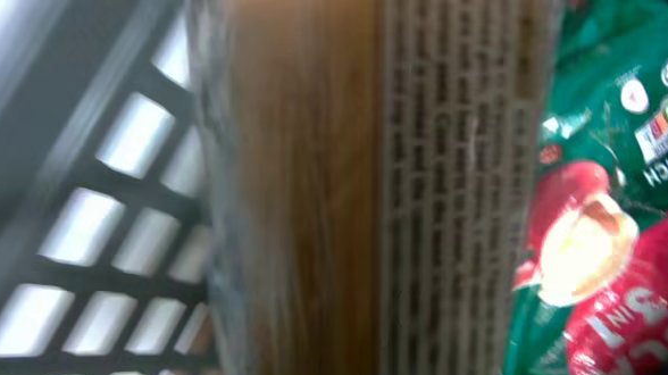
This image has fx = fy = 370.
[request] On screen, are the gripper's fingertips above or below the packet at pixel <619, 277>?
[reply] below
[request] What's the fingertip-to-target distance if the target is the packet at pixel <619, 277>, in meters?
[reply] 0.138
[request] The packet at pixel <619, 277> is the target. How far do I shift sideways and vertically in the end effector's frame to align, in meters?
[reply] right: 0.119, down: 0.030
